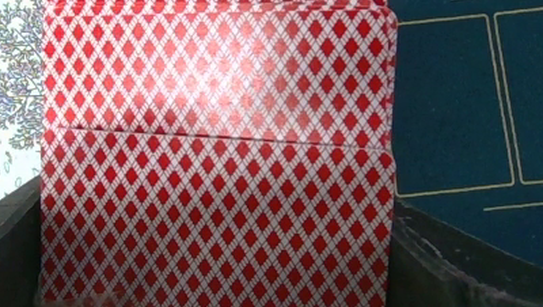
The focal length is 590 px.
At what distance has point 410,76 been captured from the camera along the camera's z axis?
311 millimetres

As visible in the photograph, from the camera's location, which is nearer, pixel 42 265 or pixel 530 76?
pixel 42 265

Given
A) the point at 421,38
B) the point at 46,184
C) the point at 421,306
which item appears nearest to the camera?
the point at 421,306

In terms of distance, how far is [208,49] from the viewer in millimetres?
106

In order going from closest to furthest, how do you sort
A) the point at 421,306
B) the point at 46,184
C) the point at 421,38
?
1. the point at 421,306
2. the point at 46,184
3. the point at 421,38

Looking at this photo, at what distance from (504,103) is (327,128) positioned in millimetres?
237

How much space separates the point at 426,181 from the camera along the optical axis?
0.311m

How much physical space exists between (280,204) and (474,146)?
0.761 feet

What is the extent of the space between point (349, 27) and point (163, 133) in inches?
1.50

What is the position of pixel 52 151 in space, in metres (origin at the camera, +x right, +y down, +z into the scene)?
(-0.042, 0.000, 0.108)

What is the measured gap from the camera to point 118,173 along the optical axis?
0.106 m

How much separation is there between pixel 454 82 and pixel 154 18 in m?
0.236

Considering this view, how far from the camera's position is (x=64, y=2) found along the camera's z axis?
0.110 m

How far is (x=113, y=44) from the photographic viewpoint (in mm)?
108

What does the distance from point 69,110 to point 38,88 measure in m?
0.216

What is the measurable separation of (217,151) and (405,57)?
0.742ft

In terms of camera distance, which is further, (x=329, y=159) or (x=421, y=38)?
(x=421, y=38)

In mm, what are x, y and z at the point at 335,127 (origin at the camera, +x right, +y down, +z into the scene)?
(11, -5, 104)

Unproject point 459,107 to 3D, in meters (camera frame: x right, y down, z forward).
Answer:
(0.095, -0.024, 0.313)

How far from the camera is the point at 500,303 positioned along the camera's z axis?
67 millimetres

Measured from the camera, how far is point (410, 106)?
31.1 centimetres

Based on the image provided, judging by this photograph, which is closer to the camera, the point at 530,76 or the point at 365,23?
the point at 365,23

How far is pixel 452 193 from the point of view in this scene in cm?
31.2
